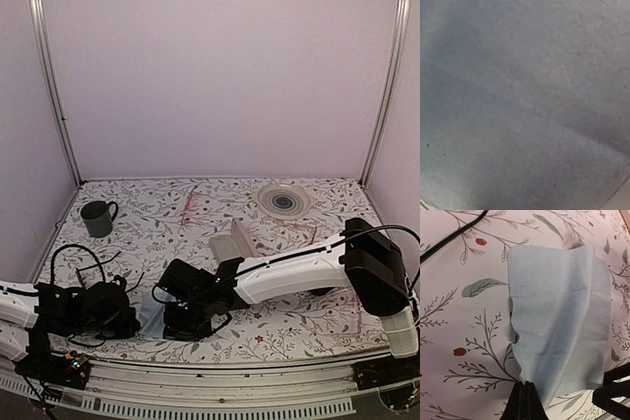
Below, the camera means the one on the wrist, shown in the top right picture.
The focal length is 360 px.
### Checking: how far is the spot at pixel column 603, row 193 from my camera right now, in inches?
about 3.1 inches

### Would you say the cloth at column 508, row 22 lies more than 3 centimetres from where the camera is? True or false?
true

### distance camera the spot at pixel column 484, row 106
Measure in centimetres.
about 8.2 centimetres

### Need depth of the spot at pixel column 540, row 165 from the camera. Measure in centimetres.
about 8.2 centimetres

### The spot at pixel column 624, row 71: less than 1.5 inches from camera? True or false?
false

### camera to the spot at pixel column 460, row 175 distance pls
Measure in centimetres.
about 9.5 centimetres

